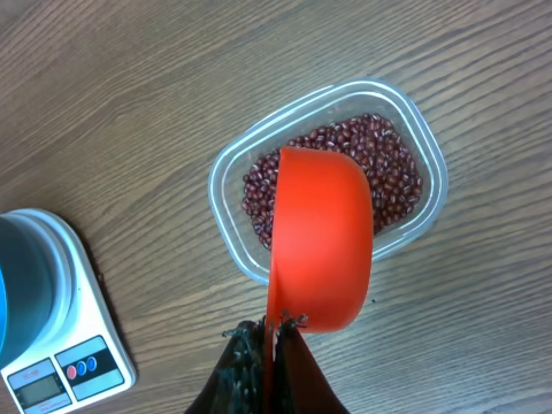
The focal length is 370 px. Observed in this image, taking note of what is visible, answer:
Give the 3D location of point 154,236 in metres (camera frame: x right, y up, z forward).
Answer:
(-0.122, -0.030, 0.377)

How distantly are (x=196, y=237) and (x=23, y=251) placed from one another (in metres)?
0.151

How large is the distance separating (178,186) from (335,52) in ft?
0.631

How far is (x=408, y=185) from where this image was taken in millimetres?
269

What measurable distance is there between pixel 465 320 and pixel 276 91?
25.1cm

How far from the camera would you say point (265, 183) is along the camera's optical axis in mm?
300

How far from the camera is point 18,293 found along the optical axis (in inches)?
12.20

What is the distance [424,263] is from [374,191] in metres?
0.082

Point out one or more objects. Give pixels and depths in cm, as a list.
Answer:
- orange scoop (320, 235): 9.7 cm

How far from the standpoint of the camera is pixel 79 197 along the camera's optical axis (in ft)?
1.319

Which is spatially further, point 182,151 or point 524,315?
point 182,151

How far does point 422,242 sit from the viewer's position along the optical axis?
0.305 m

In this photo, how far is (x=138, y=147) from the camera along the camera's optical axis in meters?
0.381

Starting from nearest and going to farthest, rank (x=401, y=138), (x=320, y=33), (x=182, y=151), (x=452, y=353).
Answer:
(x=401, y=138) < (x=452, y=353) < (x=320, y=33) < (x=182, y=151)

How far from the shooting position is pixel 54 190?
41.2 centimetres

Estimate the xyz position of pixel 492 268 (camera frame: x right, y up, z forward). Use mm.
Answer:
(170, -48, 291)

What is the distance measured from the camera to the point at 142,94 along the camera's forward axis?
14.95 inches

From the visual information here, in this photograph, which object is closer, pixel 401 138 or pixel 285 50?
pixel 401 138
